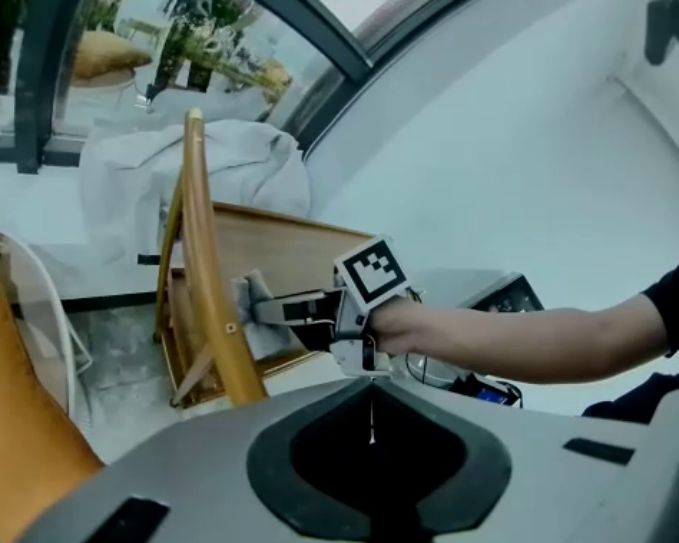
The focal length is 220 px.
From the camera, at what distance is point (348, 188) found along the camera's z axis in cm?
72.4

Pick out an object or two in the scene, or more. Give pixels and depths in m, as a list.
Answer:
- cloth (262,335): 0.260 m

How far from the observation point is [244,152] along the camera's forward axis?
23.93 inches

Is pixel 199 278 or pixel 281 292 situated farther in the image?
pixel 281 292

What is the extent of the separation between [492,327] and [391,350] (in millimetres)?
115

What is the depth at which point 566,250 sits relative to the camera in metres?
0.94

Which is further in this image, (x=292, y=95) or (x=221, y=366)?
(x=292, y=95)

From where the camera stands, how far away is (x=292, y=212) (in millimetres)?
670

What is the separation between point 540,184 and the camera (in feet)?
3.26

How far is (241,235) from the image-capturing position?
1.242 ft

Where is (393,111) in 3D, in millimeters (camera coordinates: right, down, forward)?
(159, -515, 585)

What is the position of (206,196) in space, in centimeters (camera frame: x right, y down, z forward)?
(-12.9, -7.1, 19.0)

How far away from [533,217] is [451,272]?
2.235 ft

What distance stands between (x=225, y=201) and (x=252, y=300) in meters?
0.41

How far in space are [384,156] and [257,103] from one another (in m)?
0.60

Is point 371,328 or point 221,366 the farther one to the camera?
point 371,328

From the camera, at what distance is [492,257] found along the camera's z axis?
1250 millimetres

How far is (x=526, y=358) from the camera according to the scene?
0.17 metres
